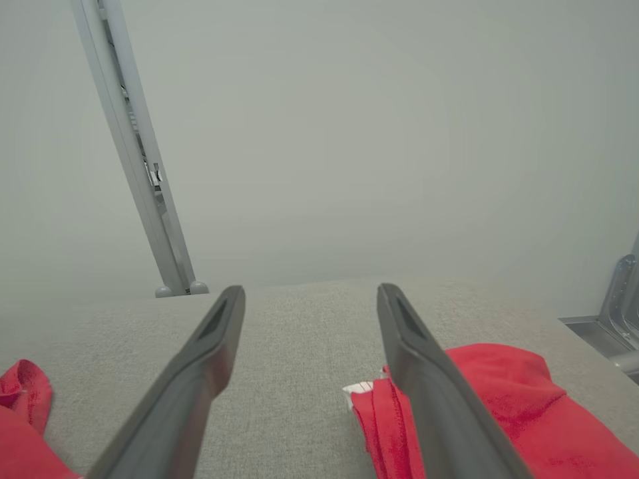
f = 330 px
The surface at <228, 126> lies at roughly 60.4 cm from the camera.
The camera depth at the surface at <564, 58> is 56.7 cm.
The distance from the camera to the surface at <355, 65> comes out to 57.7 cm.
